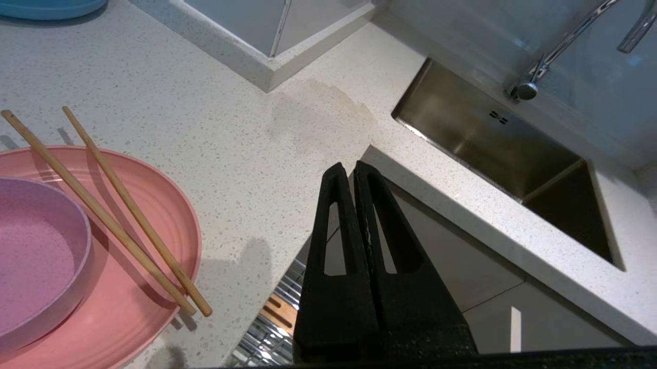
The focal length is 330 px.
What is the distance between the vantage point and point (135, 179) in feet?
0.98

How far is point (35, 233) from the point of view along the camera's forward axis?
255 mm

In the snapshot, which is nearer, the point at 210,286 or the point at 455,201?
the point at 210,286

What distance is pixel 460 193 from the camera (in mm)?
514

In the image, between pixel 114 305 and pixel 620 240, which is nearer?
pixel 114 305

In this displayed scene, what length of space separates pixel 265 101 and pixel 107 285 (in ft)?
0.98

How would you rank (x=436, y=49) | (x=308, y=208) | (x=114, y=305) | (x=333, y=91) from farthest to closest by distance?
(x=436, y=49) > (x=333, y=91) > (x=308, y=208) > (x=114, y=305)

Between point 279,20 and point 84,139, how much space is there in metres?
0.26

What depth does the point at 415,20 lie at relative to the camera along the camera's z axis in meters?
0.92

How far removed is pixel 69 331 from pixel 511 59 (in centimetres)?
103.5

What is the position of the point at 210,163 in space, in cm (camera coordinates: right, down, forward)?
(-12.8, -2.9, 36.8)

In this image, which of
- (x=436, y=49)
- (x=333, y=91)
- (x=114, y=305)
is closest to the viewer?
(x=114, y=305)

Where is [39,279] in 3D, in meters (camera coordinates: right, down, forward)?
(-0.210, 0.066, 0.243)

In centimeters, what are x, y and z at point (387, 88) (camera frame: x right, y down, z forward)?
(12.0, -19.6, 64.0)

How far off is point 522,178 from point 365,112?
25.16 inches

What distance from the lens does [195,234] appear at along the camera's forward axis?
28.8 centimetres

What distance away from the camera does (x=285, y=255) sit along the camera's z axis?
0.34 metres

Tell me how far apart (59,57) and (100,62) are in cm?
3.8

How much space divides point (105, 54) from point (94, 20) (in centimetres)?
7.1

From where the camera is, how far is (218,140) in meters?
0.39

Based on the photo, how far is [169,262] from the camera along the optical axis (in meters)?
0.25

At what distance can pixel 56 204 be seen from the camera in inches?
9.60

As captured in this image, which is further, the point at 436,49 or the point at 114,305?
the point at 436,49
